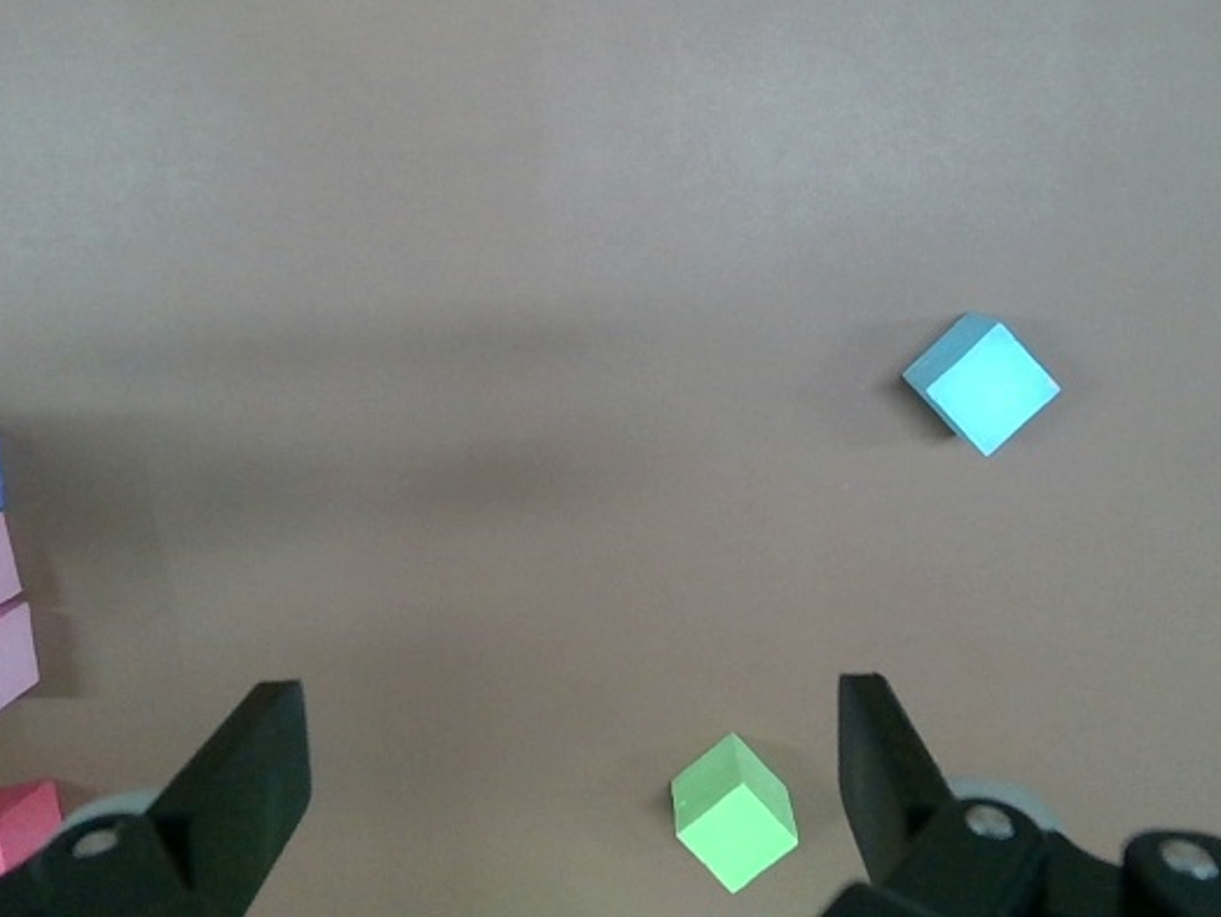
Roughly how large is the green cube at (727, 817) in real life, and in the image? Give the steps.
Actual span ~ 7.8 cm
Endpoints: (690, 848), (778, 778)
Span in the image = sqrt((778 - 690)**2 + (848 - 778)**2) = 112 px
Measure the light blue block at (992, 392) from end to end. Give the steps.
Actual span ~ 7.4 cm
Endpoints: (940, 337), (1022, 424)
Span in the image = sqrt((1022 - 940)**2 + (424 - 337)**2) = 120 px
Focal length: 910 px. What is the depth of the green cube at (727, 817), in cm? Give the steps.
Depth = focal length * actual span / span in the image = 910 * 7.8 / 112 = 63.4 cm
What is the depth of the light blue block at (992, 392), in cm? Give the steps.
Depth = focal length * actual span / span in the image = 910 * 7.4 / 120 = 56.1 cm
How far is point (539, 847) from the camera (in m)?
0.671
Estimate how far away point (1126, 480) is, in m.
0.614
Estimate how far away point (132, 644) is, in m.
0.653
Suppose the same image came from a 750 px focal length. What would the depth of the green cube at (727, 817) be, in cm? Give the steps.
Depth = focal length * actual span / span in the image = 750 * 7.8 / 112 = 52.2 cm
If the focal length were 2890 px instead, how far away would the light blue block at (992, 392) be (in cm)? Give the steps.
Depth = focal length * actual span / span in the image = 2890 * 7.4 / 120 = 178.2 cm
